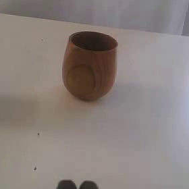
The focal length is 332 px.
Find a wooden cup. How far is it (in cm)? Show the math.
Pixel: (89, 65)
Endpoints: (84, 101), (94, 32)
Apparent size = √((94 − 84)² + (101 − 32)²) = 70 px
Physical size ≈ 9.5 cm
Distance = focal length × physical size / apparent size = 332 × 9.5 / 70 = 45.1 cm
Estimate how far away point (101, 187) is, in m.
0.34
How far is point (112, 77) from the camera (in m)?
0.45
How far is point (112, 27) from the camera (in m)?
0.77
